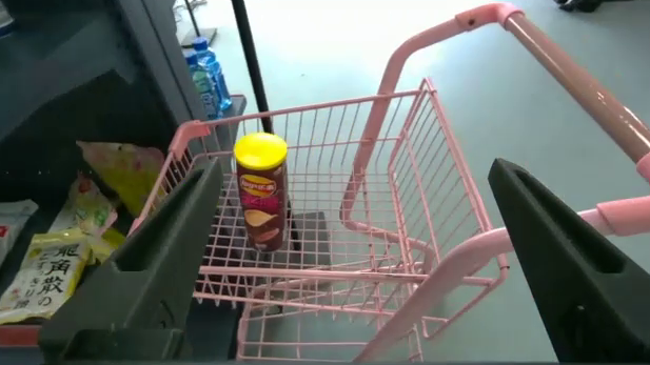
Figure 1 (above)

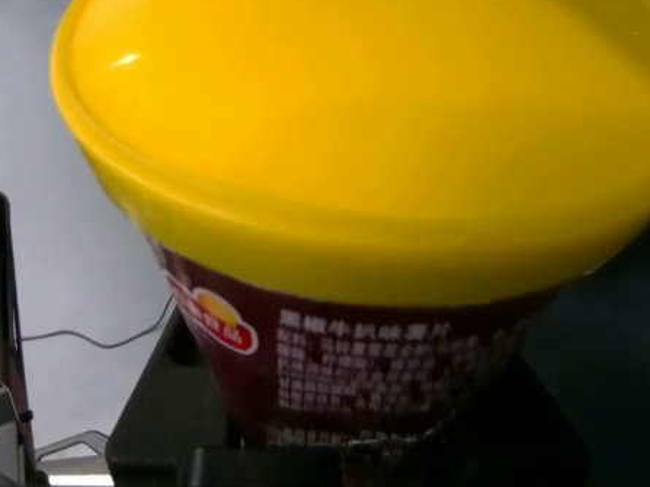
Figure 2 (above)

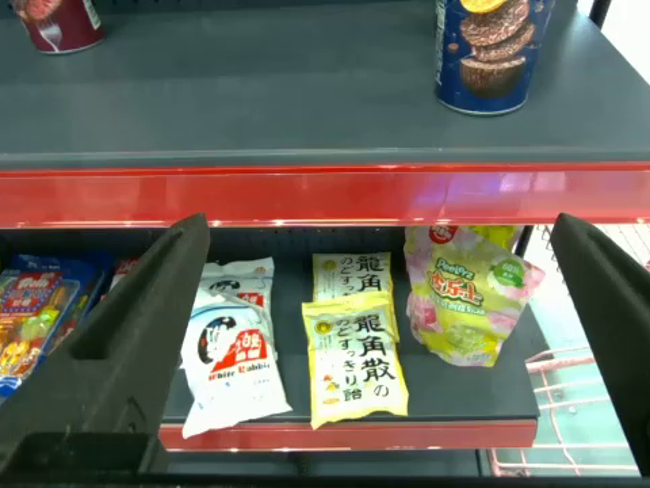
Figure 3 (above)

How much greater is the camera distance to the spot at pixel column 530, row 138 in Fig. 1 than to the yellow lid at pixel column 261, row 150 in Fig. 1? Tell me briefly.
Around 1.13 metres deeper.
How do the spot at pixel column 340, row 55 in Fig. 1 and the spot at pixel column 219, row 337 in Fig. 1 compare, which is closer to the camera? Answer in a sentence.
The spot at pixel column 219, row 337 in Fig. 1 is closest.
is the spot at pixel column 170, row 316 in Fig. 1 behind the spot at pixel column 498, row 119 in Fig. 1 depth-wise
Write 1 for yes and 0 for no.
0
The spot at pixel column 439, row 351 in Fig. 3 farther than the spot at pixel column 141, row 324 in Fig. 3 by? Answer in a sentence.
The spot at pixel column 439, row 351 in Fig. 3 is 0.51 metres farther back.
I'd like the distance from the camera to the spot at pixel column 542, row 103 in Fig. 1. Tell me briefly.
Somewhere near 1.70 metres.
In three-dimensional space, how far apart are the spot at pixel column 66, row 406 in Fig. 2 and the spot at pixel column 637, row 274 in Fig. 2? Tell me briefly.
1.15 metres or so.
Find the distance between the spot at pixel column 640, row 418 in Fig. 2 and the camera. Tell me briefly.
0.26 metres, roughly.
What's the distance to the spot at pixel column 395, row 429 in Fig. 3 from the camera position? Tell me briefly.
0.55 metres, roughly.
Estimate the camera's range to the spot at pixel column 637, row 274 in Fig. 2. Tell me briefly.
Looks like 0.31 metres.
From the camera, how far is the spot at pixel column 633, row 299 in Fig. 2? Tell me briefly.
About 0.30 metres.
